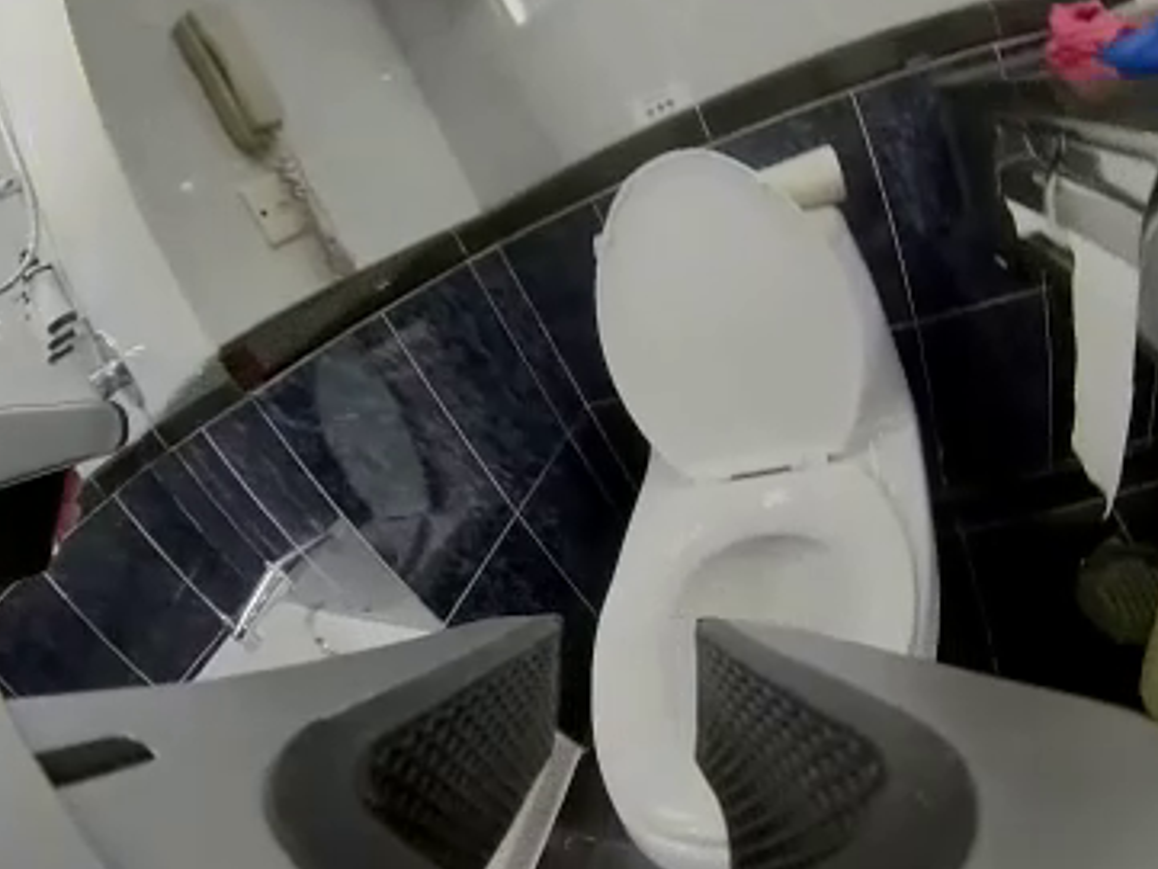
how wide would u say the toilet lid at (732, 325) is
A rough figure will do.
34 cm

